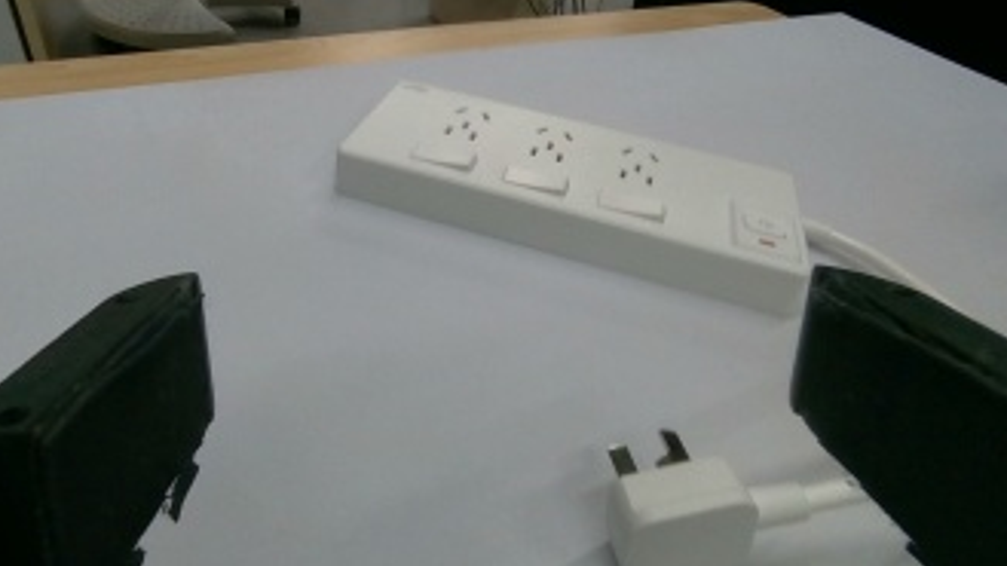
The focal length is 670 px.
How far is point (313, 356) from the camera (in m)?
0.246
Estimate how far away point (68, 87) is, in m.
0.424
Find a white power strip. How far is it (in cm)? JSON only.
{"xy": [677, 215], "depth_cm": 29.5}
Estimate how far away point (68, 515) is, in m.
0.062
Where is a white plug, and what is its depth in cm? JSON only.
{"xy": [687, 512], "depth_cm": 17.1}
